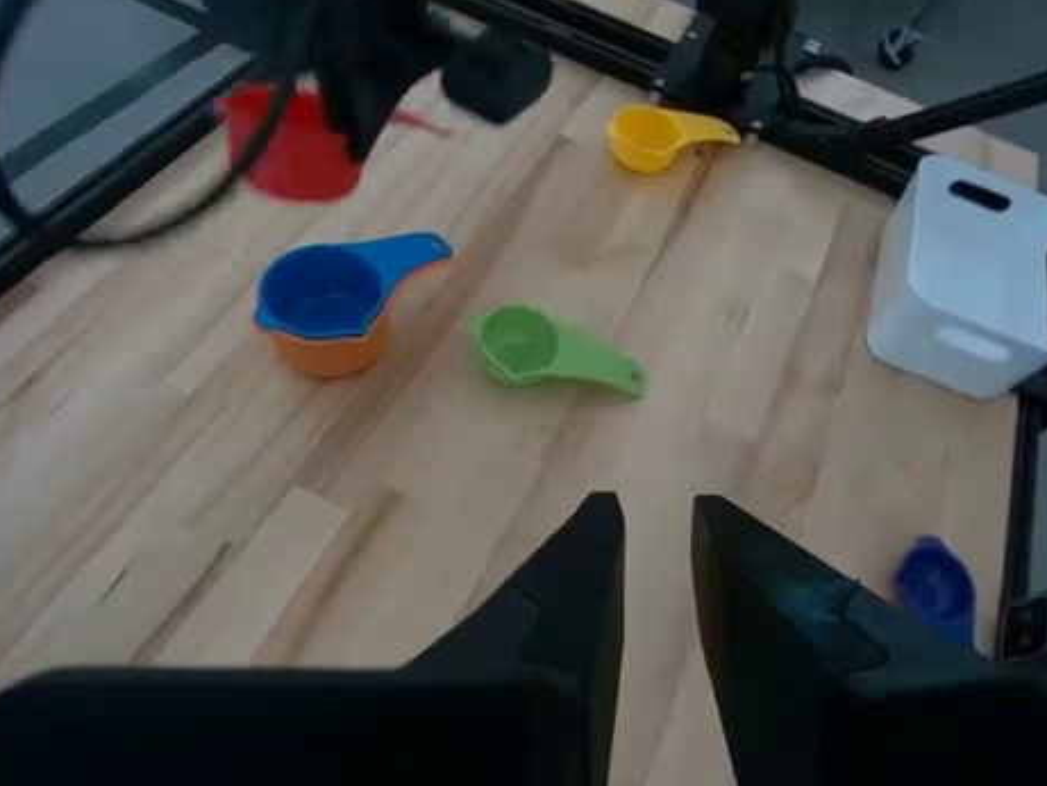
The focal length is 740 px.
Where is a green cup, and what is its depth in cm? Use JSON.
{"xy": [532, 348], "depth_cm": 54.0}
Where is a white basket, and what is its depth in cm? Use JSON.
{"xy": [961, 287], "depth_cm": 60.0}
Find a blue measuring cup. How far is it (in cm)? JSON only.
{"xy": [330, 285], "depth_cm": 51.6}
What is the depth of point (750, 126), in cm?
73.8
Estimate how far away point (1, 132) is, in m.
1.67
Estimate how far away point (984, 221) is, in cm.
66.1
